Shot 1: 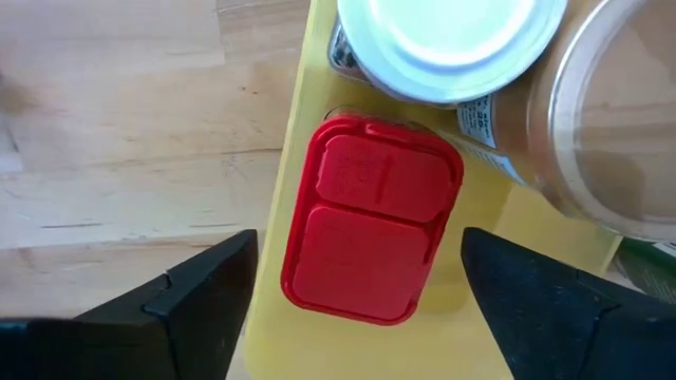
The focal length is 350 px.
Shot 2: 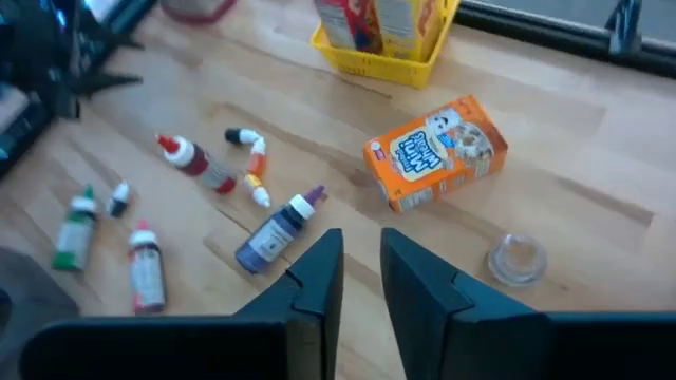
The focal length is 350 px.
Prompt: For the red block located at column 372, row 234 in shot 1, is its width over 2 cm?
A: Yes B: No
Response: A

